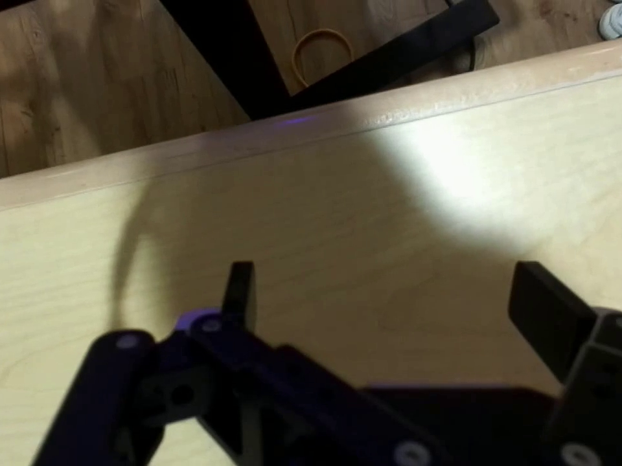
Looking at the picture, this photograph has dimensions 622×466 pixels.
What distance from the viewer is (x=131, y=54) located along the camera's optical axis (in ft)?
3.488

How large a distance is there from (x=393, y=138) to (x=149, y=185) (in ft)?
0.488

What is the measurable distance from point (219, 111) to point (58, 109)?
1.268ft

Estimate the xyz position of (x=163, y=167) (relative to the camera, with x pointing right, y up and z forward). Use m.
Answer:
(-0.090, 0.040, 0.288)

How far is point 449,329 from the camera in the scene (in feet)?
0.855

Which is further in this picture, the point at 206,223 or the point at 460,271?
the point at 206,223

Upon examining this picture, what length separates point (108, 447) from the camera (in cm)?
7.7

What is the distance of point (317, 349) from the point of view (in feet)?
0.882

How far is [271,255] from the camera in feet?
0.907

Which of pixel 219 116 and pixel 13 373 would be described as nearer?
pixel 13 373

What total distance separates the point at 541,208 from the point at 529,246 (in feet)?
0.073

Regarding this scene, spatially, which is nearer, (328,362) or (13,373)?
(328,362)

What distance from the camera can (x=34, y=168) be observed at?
1070 millimetres

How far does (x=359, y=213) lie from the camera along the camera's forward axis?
0.272 meters

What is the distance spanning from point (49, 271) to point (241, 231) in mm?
125

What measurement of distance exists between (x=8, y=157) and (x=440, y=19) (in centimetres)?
99.3

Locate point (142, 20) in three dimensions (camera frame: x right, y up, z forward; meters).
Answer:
(-0.381, 0.481, 1.064)

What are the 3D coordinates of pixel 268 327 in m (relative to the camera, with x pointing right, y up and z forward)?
(-0.025, -0.055, 0.273)

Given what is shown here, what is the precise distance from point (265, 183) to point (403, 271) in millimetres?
94

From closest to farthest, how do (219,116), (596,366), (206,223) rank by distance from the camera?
(596,366) → (206,223) → (219,116)

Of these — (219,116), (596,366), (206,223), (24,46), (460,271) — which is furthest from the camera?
(24,46)

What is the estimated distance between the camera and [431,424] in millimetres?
86

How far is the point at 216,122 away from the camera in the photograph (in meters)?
1.027
